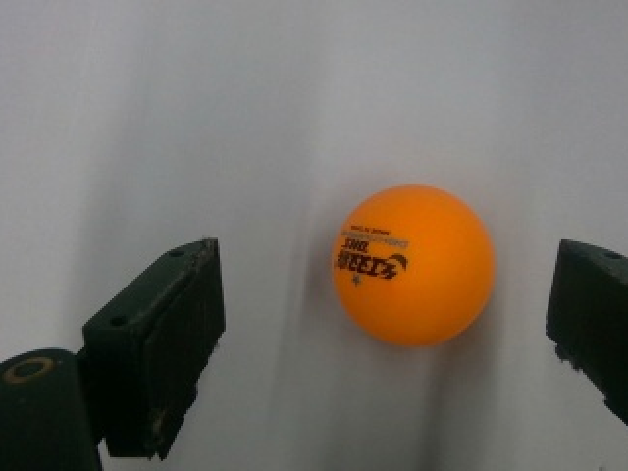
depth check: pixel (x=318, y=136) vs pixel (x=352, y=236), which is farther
pixel (x=318, y=136)
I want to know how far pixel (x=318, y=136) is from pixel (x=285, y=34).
38 mm
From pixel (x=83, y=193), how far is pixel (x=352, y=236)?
102 mm
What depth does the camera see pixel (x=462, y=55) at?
135 mm
